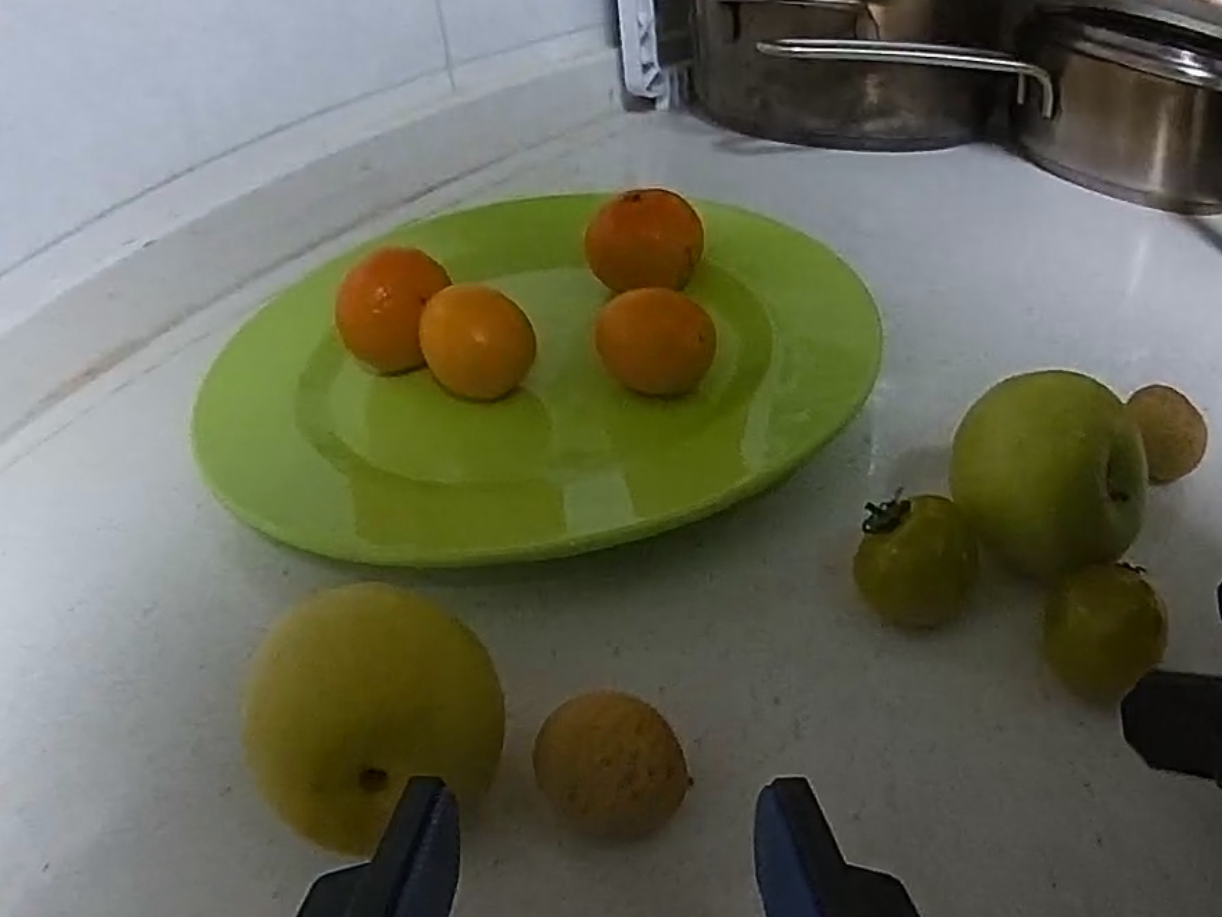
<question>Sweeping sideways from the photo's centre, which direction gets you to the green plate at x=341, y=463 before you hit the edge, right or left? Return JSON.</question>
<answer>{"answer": "left"}</answer>
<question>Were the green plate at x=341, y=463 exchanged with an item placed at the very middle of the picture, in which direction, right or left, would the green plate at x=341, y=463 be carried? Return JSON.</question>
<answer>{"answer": "right"}</answer>
